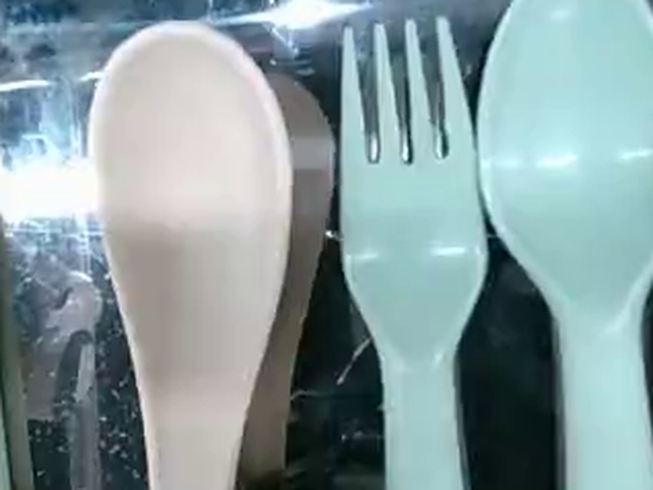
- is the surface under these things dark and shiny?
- yes, dark and shiny
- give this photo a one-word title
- cutlery
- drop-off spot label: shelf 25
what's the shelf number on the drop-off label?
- shelf 25
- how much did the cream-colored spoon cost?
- i can't tell its price from a photo.
- Checking: how far is the mint-green plastic fork @ (417,291) from my camera right now? Use cm.
- ~14.2 cm
- distance camera the point @ (297,274)
Use cm.
- ~14.3 cm
